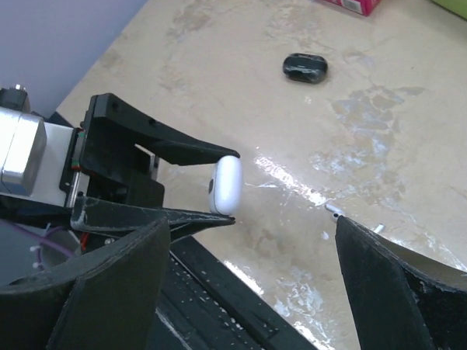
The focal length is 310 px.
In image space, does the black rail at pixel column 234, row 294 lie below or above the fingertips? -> Below
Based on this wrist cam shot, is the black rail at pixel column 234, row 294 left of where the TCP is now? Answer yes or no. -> Yes
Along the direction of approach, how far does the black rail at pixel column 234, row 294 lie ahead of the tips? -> 5.9 cm
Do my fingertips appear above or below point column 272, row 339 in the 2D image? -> Above
